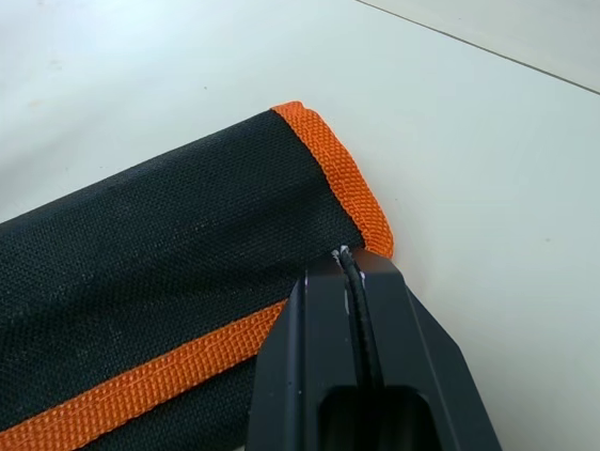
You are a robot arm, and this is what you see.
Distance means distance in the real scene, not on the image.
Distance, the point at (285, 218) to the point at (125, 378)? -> Approximately 1.9 in.
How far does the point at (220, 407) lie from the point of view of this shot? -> Approximately 3.3 in.
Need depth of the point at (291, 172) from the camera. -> Approximately 4.2 in.
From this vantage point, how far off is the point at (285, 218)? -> Approximately 4.1 in.
